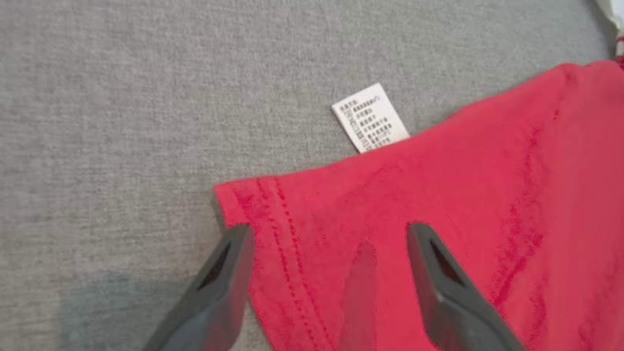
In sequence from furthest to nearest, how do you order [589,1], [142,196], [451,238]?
[589,1] → [451,238] → [142,196]

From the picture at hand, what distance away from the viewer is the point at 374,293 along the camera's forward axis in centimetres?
12.8

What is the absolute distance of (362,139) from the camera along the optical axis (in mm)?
153

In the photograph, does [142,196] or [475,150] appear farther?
[475,150]

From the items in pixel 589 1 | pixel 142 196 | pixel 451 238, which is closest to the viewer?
pixel 142 196

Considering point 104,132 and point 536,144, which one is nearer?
point 104,132

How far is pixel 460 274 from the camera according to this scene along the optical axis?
0.08 meters

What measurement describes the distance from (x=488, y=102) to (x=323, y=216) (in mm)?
101

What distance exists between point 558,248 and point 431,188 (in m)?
0.07

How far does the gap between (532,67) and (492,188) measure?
0.10 metres

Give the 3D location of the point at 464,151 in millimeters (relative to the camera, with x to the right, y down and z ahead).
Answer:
(65, -10, 161)

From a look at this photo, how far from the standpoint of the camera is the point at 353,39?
0.553 ft

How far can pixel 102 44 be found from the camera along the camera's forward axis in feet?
0.41

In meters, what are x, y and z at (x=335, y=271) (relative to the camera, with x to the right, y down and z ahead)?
(0.008, 0.032, 0.126)

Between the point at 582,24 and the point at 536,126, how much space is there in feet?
0.44

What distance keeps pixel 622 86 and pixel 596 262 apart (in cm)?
11.9

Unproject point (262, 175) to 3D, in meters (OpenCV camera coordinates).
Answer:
(-0.017, 0.000, 0.132)

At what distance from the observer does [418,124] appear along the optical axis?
0.17 meters

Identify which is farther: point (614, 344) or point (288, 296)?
point (614, 344)

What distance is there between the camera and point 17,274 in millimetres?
98

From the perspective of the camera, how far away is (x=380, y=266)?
0.432ft

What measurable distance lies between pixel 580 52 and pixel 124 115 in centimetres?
27.2

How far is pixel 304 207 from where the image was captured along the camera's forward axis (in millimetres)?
129
